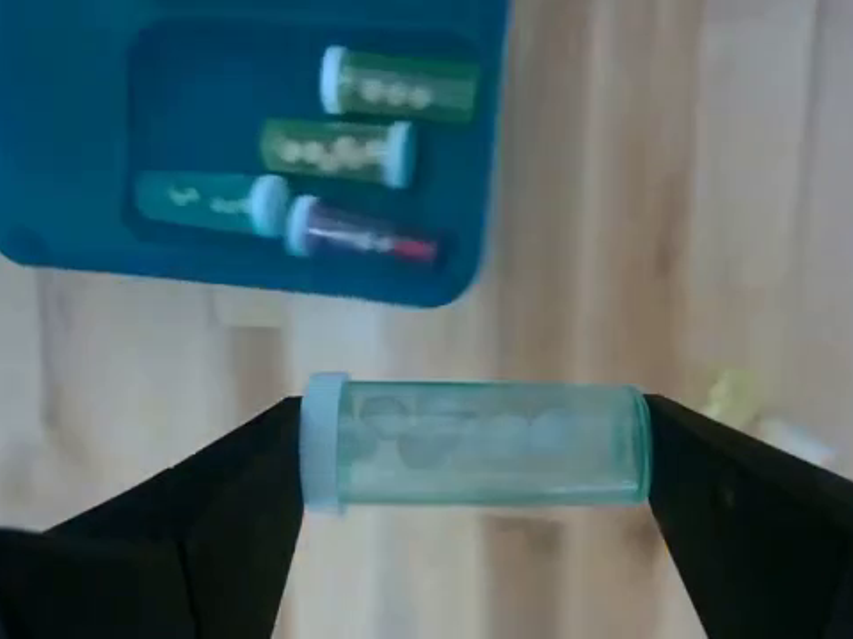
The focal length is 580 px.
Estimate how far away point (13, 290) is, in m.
0.28
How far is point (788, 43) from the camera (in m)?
0.23
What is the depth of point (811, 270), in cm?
23.7
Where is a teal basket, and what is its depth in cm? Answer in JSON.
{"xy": [57, 212], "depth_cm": 23.5}
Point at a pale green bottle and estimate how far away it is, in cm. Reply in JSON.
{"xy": [473, 442], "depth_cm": 10.0}
